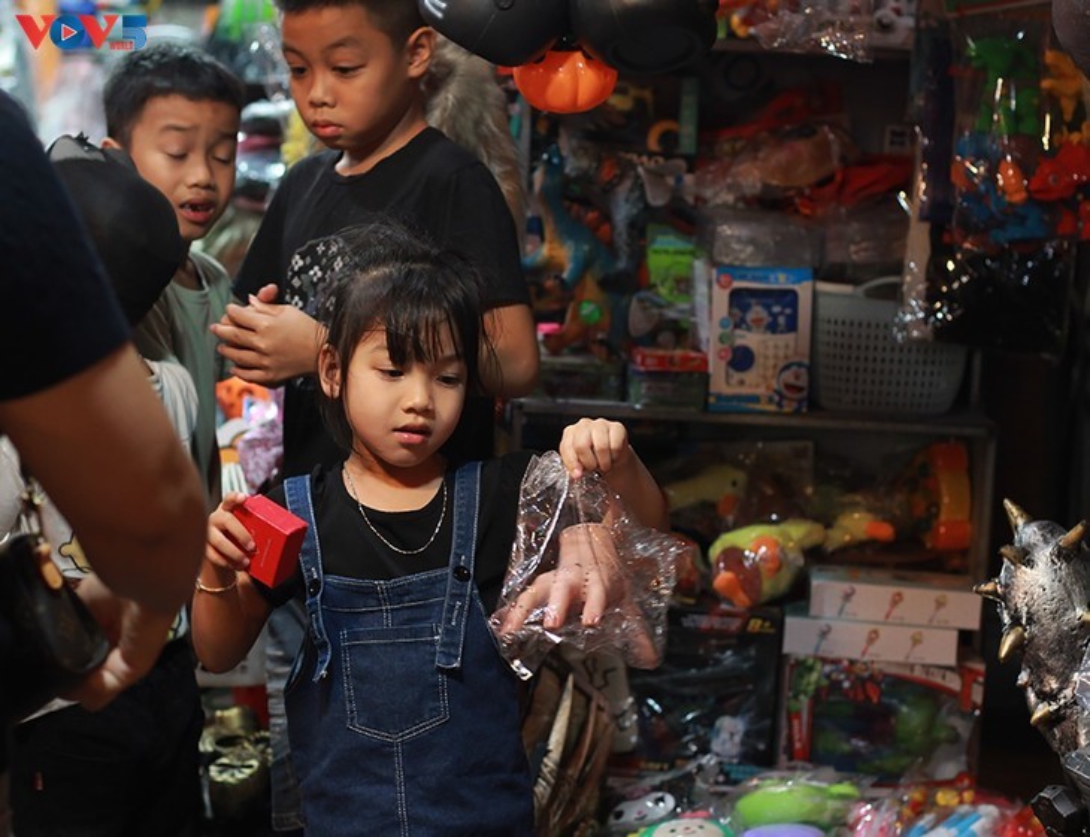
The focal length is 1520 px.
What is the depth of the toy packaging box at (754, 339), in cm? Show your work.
Endpoints: (761, 267), (761, 412)
Real span ≈ 31.0 cm
Apparent span = 412 - 267 = 145 px
Distance = focal length × real span / apparent span = 1520 × 31.0 / 145 = 325.0 cm
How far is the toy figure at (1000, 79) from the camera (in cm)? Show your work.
Endpoints: (1003, 35), (1003, 134)
Real span ≈ 17.7 cm
Apparent span = 134 - 35 = 99 px
Distance = focal length × real span / apparent span = 1520 × 17.7 / 99 = 271.8 cm
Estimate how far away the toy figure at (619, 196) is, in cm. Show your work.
Endpoints: (569, 125), (628, 289)
Real span ≈ 39.6 cm
Apparent span = √((628 - 569)² + (289 - 125)²) = 174 px
Distance = focal length × real span / apparent span = 1520 × 39.6 / 174 = 345.9 cm
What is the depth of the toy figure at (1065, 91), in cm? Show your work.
Endpoints: (1044, 53), (1089, 120)
Real span ≈ 14.0 cm
Apparent span = √((1089 - 1044)² + (120 - 53)²) = 81 px
Distance = focal length × real span / apparent span = 1520 × 14.0 / 81 = 262.7 cm
